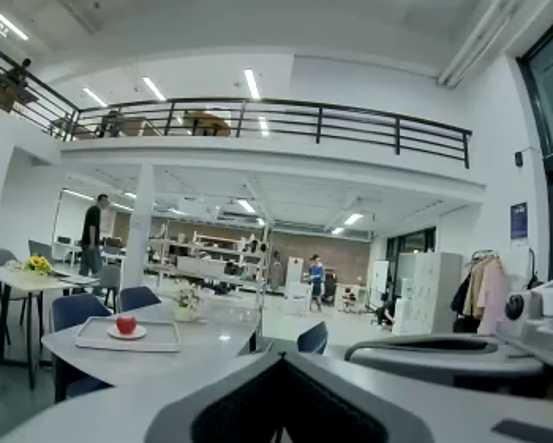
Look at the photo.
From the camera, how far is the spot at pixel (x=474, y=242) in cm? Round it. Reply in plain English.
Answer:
Maybe 308 centimetres.
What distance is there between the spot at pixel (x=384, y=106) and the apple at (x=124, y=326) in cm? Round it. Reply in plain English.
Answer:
Around 452 centimetres, point to point.
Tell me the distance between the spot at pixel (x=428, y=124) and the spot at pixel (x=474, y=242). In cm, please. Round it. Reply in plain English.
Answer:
Somewhere around 209 centimetres.
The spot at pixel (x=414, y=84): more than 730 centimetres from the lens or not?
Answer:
No.
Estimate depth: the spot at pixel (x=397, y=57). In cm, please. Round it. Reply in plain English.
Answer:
Depth: 362 centimetres.
